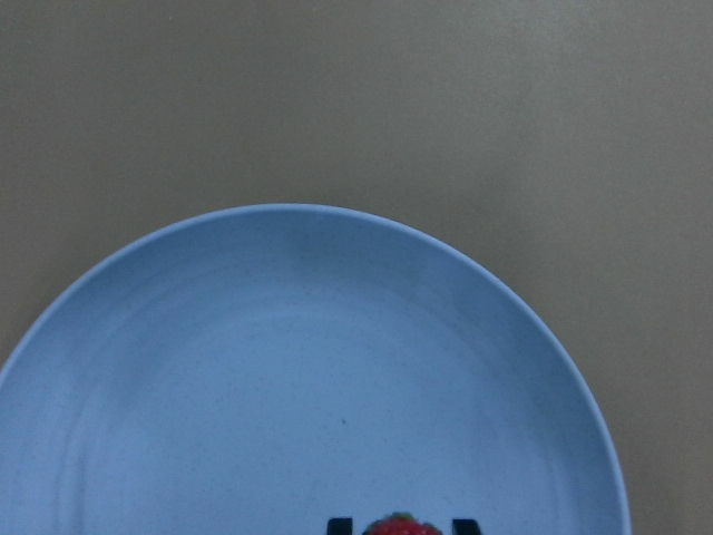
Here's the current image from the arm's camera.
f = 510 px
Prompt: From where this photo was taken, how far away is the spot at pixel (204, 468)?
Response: 19.4 centimetres.

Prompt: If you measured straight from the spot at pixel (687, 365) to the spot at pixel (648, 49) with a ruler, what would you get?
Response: 12.6 centimetres.

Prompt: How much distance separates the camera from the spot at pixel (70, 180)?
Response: 20.9 centimetres.

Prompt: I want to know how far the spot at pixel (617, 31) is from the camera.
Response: 20.7 centimetres.

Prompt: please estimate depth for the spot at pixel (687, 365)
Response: 19.6 centimetres.

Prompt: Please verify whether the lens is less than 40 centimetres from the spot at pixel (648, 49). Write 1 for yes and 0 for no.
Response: 1

